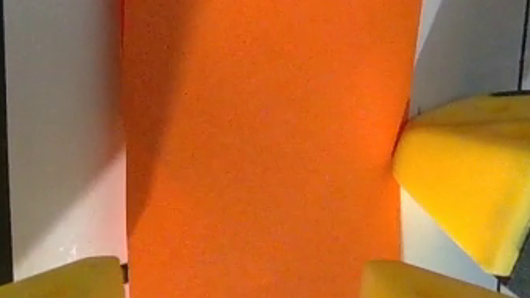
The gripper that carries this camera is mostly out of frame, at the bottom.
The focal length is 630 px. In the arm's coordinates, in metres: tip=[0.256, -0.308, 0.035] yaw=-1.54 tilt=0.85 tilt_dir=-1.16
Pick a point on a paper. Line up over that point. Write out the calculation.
Paper: at (265, 74)
Going straight down, the gripper lands at: (138, 238)
Offset right in the image ≈ 0.031 m
Offset up in the image ≈ 0.025 m
Image right, in the arm's axes = (cos(yaw), sin(yaw)) = (cos(-1.54), sin(-1.54)) = (0.031, -1.000)
Image up, in the arm's axes = (-sin(yaw), cos(yaw)) = (1.000, 0.031)
Move = offset right · image right + offset up · image up = 0.031 · (0.031, -1.000) + 0.025 · (1.000, 0.031) = (0.026, -0.030) m
Target = tip + move = (0.256, -0.308) + (0.026, -0.030) = (0.282, -0.338) m
Length of the move = √(0.026² + (-0.030)²) = 0.040 m
Lined up before the move (within 0.02 m)? 0.040 ≥ 0.02, so no
